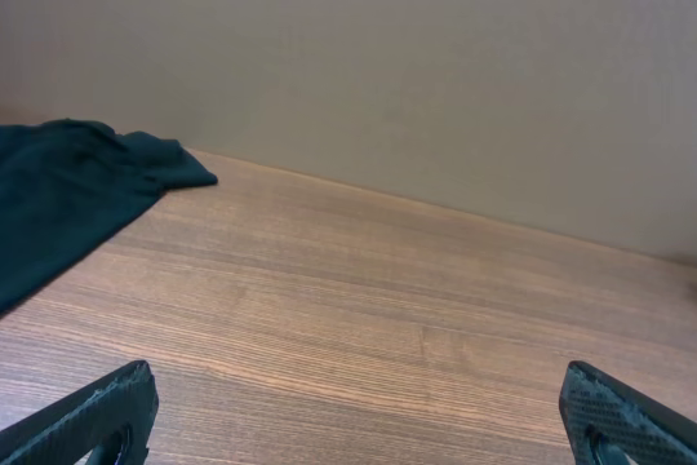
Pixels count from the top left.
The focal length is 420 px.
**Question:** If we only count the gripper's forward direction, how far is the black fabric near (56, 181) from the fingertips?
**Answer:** Looking down the gripper's axis, the fingertips are behind the black fabric near (56, 181) by 316 mm.

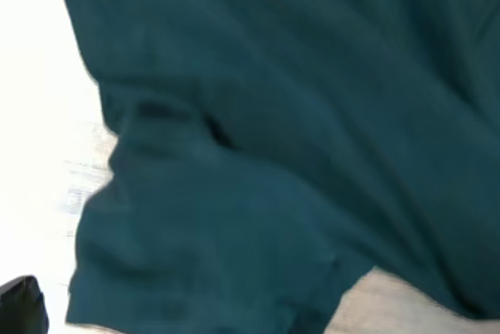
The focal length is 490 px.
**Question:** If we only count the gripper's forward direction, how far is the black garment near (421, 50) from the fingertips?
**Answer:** Looking down the gripper's axis, the fingertips are behind the black garment near (421, 50) by 220 mm.

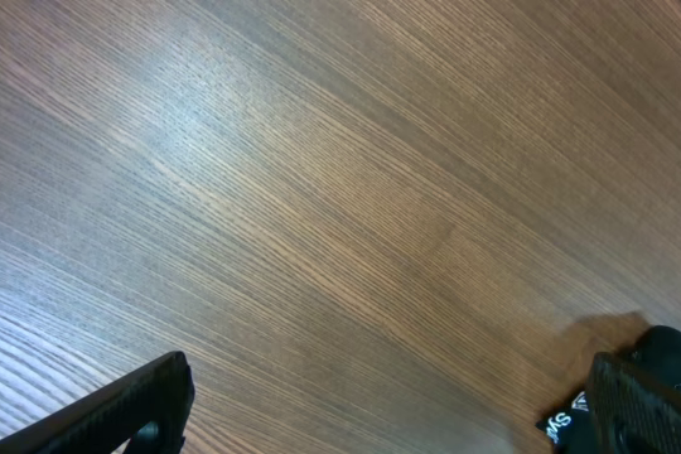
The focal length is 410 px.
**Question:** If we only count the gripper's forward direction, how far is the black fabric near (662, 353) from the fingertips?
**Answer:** Looking down the gripper's axis, the fingertips are behind the black fabric near (662, 353) by 196 mm.

